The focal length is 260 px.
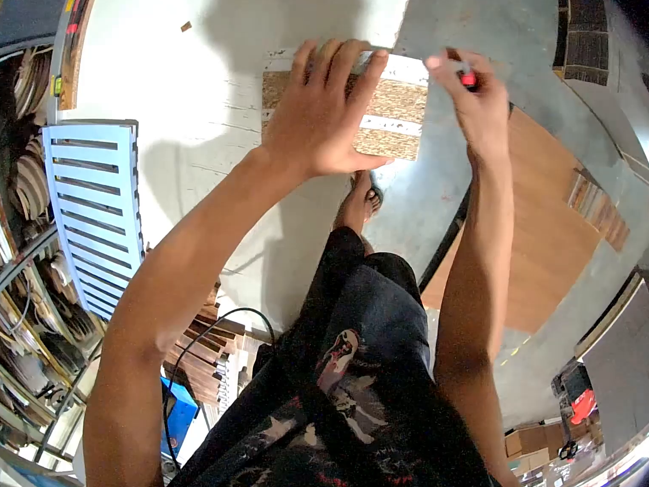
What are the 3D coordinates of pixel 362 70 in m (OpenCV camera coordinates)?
(0.042, -0.178, 0.226)

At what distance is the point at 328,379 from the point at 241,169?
0.274 meters

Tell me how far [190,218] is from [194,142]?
0.197 m

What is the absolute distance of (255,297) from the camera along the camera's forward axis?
505 mm

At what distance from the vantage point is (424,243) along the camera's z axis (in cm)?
128.8

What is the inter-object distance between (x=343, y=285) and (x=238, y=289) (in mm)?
211

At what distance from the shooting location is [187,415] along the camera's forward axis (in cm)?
66.1

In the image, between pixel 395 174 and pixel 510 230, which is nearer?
pixel 510 230

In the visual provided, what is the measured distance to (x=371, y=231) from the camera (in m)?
1.271

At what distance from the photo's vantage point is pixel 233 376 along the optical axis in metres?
0.596

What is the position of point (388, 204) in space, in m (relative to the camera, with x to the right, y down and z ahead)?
(0.306, -0.185, 1.223)

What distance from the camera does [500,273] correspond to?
9.29 inches

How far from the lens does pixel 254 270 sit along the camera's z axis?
0.480m

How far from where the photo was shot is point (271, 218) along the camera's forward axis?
416mm

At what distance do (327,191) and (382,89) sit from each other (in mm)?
175

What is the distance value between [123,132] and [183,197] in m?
0.165

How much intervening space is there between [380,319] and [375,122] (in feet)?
1.149

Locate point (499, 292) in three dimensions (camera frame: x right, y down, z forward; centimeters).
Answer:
(19.4, 5.0, 23.8)

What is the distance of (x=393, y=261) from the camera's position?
72.8 centimetres
